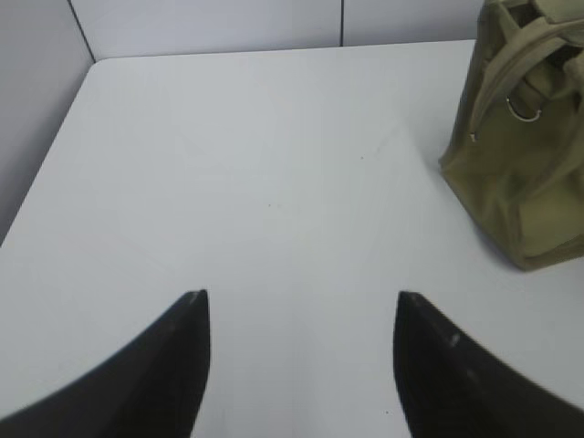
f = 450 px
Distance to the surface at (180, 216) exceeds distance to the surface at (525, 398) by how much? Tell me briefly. Around 39.8 cm deeper.
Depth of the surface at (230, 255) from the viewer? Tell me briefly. About 43.1 cm from the camera.
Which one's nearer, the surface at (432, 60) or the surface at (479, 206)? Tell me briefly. The surface at (479, 206), I think.
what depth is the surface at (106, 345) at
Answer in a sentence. The surface at (106, 345) sits about 37.7 cm away.
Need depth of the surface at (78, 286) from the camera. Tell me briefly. Around 41.7 cm.
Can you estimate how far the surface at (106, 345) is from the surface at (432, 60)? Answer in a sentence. I'd say 55.4 cm.
